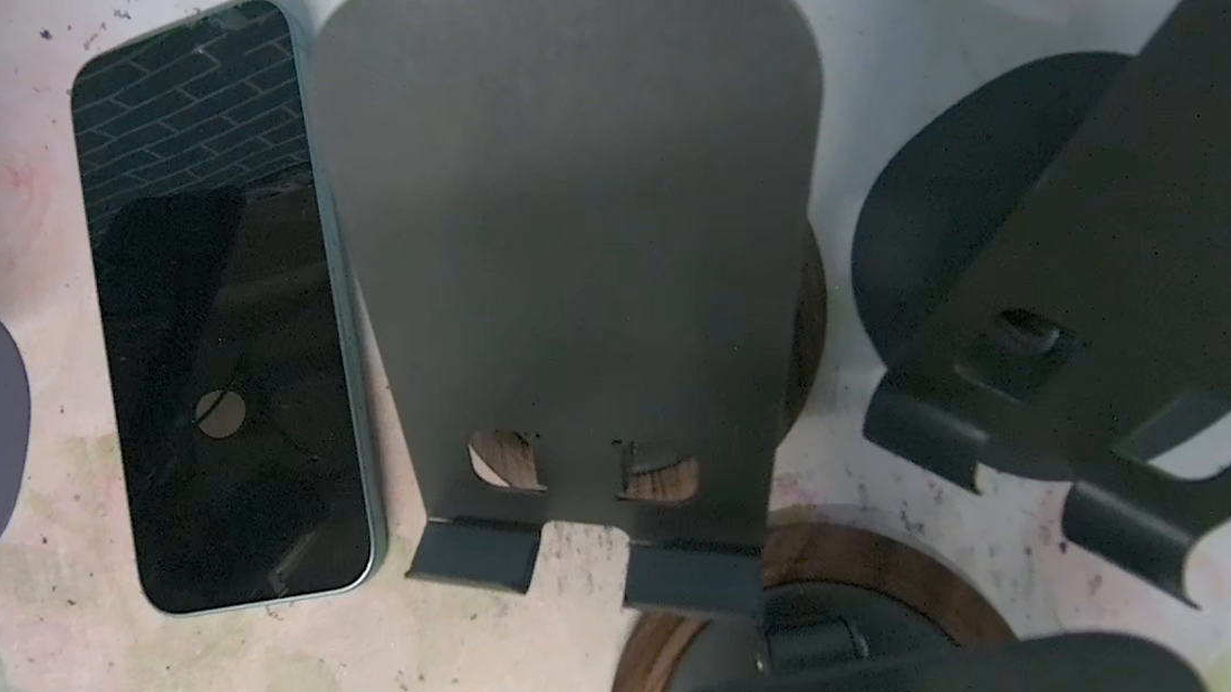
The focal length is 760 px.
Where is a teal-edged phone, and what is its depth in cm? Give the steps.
Position in the image: (223, 307)
Edges: (183, 20), (270, 600)
Span in pixels = √((270 − 183)² + (600 − 20)²) = 586 px
Real span ≈ 14.8 cm
Depth = focal length × real span ÷ span in pixels = 760 × 14.8 ÷ 586 = 19.2 cm
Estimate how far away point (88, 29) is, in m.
0.224
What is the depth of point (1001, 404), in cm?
13.4
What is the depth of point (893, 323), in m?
0.173
